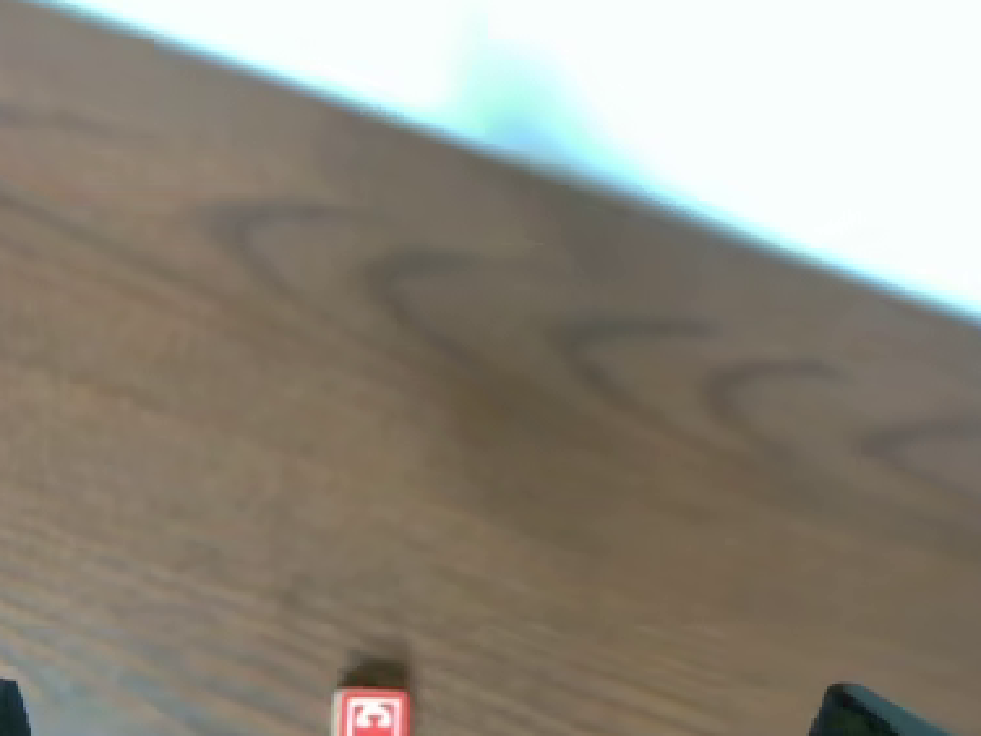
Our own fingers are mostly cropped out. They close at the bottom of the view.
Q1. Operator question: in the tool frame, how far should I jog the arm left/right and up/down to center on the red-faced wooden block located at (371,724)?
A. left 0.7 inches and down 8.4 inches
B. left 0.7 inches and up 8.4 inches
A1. A.

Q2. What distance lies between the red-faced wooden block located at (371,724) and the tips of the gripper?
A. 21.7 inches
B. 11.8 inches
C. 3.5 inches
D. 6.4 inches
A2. B.

